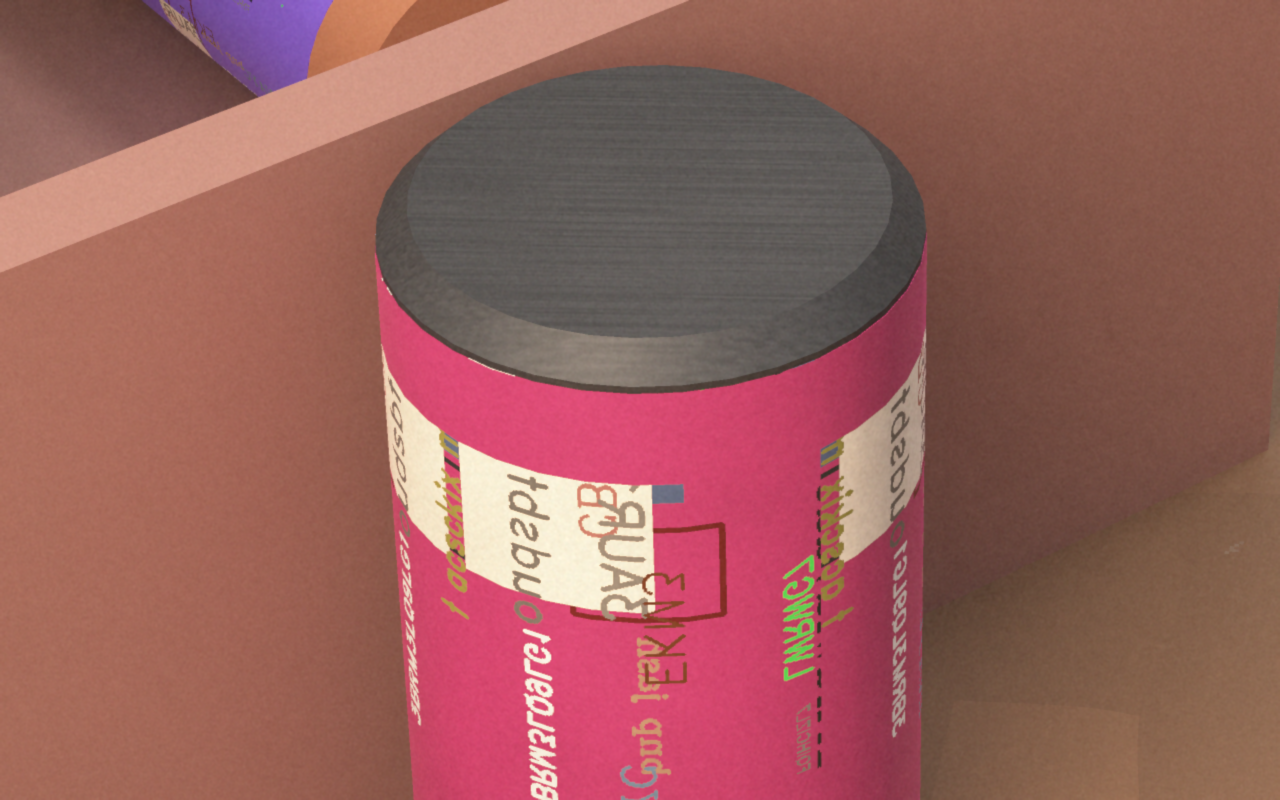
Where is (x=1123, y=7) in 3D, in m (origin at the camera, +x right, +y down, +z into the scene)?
(0.067, -0.054, 0.659)

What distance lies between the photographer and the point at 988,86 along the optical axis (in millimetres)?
650

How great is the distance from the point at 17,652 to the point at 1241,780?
178mm

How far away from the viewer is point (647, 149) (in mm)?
578

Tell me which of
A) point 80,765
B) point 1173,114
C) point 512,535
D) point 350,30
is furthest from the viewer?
point 350,30

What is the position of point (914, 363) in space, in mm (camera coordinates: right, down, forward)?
(33, -4, 571)

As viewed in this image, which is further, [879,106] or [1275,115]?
[1275,115]

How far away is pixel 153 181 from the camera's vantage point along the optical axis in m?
0.58

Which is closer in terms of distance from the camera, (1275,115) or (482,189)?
(482,189)

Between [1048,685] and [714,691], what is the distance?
0.399 ft

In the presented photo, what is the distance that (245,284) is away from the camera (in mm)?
588

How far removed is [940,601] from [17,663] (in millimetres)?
159

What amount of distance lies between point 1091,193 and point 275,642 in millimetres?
137

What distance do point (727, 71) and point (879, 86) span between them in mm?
51

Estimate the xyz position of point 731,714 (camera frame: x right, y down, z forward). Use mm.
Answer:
(11, 38, 576)

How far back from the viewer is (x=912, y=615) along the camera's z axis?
0.59 m

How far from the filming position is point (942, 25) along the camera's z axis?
0.64m

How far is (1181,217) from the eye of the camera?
2.259 ft

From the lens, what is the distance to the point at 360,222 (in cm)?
59.4

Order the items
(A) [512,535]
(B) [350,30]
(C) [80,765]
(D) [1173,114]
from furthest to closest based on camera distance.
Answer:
(B) [350,30] > (D) [1173,114] > (C) [80,765] > (A) [512,535]

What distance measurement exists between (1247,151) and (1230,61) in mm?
18

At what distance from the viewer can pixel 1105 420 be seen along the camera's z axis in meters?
0.70
